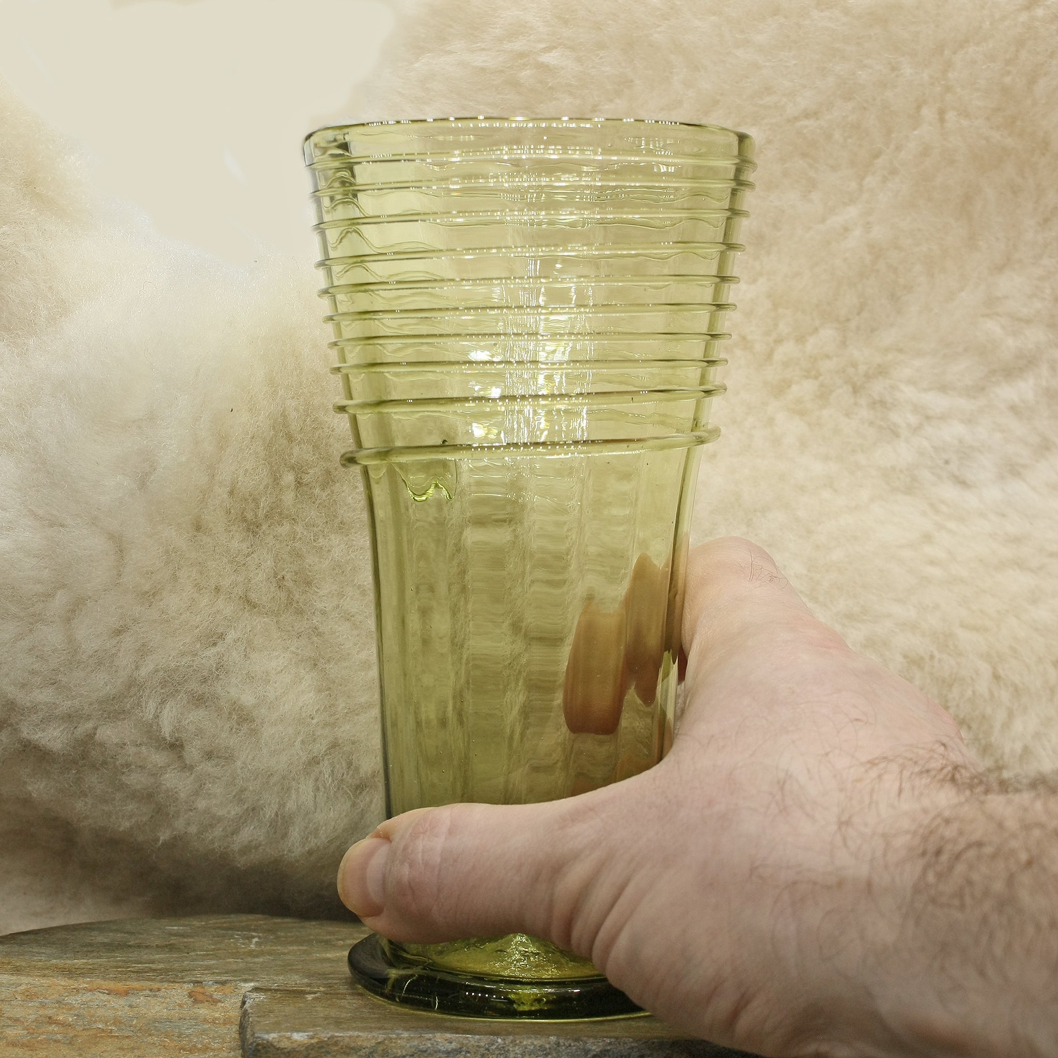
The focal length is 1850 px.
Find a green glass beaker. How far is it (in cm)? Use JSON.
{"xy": [522, 468], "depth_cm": 36.1}
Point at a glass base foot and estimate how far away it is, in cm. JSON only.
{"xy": [480, 988], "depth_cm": 35.4}
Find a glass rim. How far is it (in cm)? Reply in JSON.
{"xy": [528, 124], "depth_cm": 34.1}
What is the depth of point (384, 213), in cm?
35.5
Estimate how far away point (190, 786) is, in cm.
45.3
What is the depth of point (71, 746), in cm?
45.3
